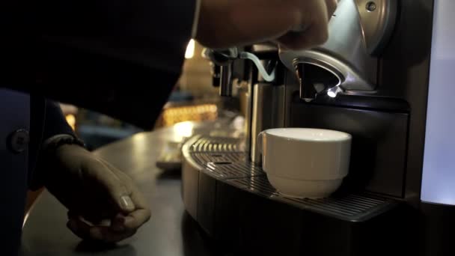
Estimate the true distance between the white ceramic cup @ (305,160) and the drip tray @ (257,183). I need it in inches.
3.8
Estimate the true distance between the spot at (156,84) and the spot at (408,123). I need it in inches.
10.1
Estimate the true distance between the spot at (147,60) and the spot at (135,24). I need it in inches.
1.2
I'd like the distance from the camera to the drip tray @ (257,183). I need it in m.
0.719
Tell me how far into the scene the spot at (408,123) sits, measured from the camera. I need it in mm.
661
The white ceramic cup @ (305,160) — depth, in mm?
637
